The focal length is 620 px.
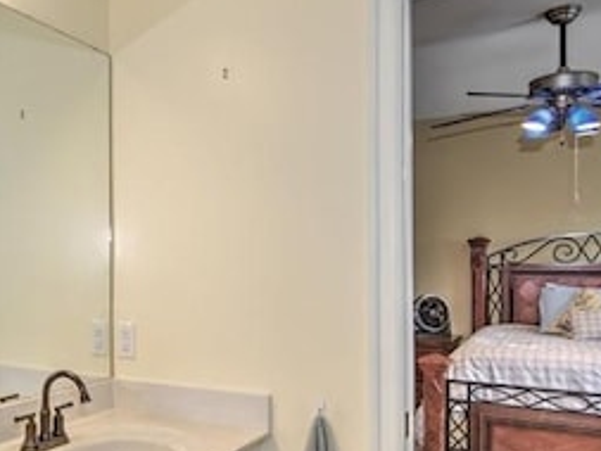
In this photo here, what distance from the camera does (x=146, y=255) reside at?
6.46 feet

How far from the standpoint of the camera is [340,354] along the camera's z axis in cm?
174

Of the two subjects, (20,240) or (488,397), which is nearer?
(20,240)

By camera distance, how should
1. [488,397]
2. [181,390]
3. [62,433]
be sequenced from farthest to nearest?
[488,397] → [181,390] → [62,433]

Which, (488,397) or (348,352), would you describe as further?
(488,397)

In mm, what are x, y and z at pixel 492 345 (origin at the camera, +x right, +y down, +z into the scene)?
(1174, 804, 4378)

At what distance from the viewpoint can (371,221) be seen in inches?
68.2

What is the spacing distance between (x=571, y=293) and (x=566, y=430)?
2121mm

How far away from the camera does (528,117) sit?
4.35m

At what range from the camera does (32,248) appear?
1849 mm

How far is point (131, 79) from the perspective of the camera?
2027 millimetres

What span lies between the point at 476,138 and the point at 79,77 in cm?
481

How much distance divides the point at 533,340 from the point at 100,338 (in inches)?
137

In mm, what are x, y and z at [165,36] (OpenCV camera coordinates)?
(-449, -598, 1994)

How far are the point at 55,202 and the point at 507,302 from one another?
4902mm

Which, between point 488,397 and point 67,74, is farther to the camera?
point 488,397

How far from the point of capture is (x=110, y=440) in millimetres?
1671

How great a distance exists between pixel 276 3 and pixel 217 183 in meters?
0.53

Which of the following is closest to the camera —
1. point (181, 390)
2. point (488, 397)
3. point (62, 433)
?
point (62, 433)

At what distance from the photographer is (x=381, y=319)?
5.59ft

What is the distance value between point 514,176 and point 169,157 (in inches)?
187

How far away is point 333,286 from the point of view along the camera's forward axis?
1753mm

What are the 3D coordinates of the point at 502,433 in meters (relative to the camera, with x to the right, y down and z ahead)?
(1.13, 1.25, 3.95)
